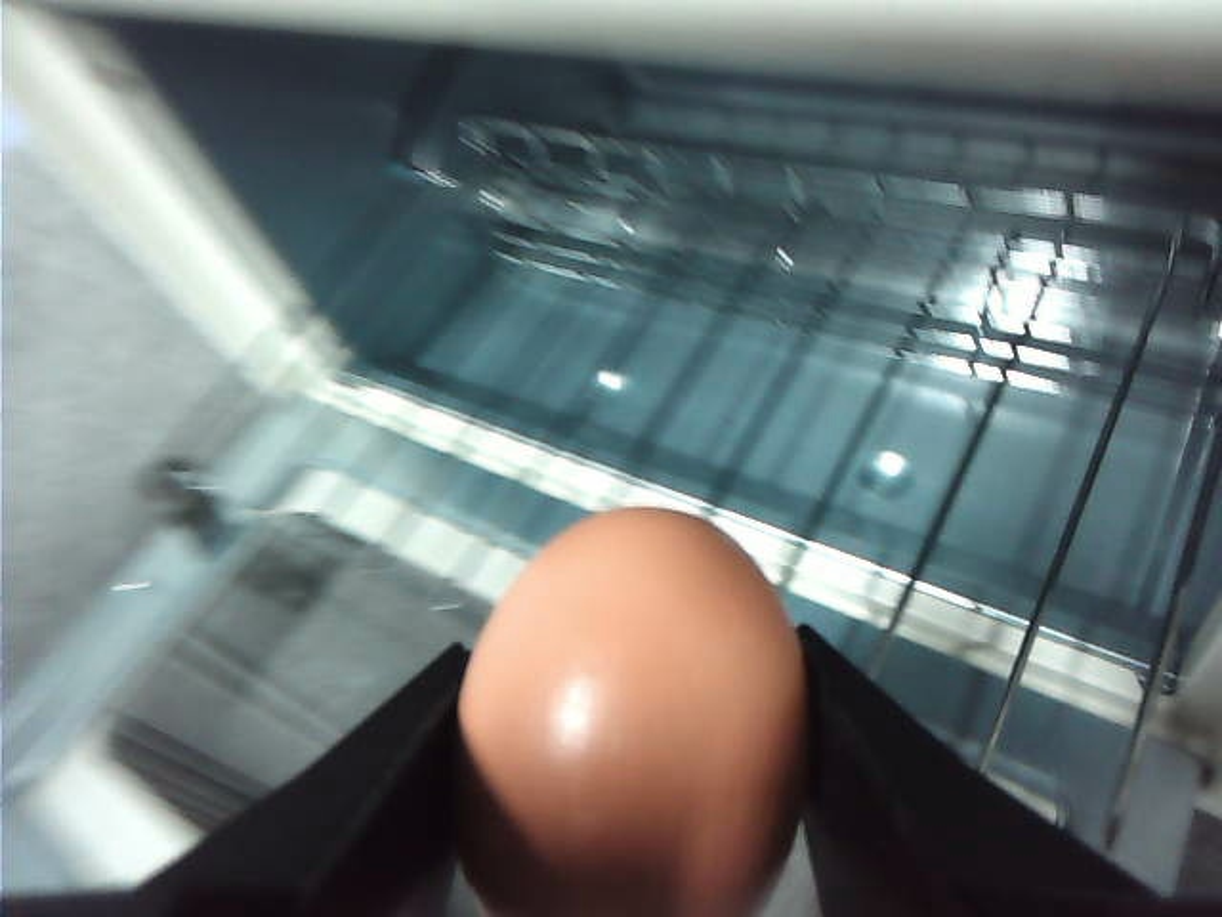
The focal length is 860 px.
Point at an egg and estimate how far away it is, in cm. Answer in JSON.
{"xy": [634, 696], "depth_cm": 8.6}
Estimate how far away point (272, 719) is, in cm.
28.5
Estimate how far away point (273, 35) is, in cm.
25.0
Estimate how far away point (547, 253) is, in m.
0.358
